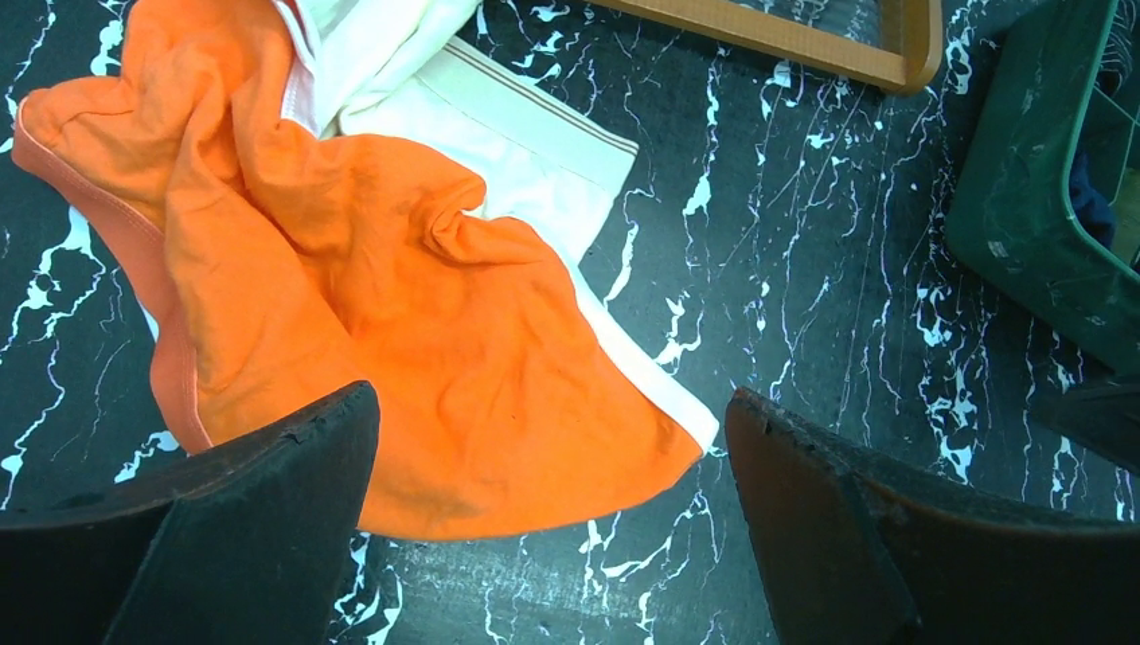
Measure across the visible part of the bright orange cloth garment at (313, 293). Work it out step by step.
Actual span ≈ 27.3 cm
Edge pixels: (97, 78), (547, 527)
Span in the image = √((547 − 97)² + (527 − 78)²) = 636 px
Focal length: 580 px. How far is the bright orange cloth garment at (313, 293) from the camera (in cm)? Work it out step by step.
Depth = focal length × actual span / span in the image = 580 × 27.3 / 636 = 24.9 cm
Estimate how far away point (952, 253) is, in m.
0.393
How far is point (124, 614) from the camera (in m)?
0.062
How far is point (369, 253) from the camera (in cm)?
25.3
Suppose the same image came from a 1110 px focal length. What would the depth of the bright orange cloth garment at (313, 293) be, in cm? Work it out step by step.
Depth = focal length × actual span / span in the image = 1110 × 27.3 / 636 = 47.6 cm
